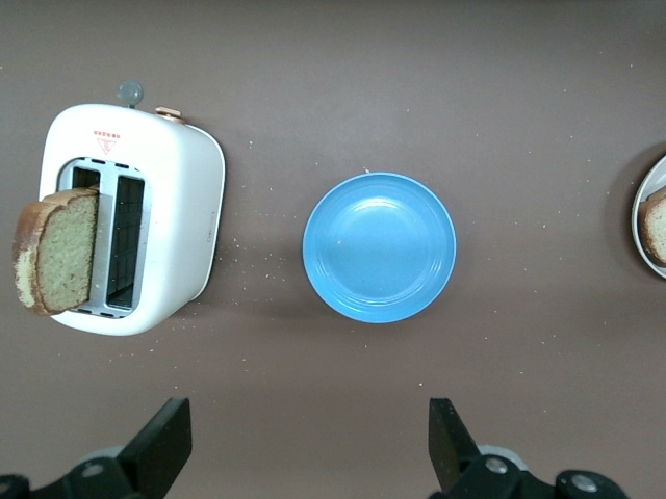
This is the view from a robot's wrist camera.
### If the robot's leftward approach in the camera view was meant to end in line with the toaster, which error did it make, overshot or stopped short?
Stopped short

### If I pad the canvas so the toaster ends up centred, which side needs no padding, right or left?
Right

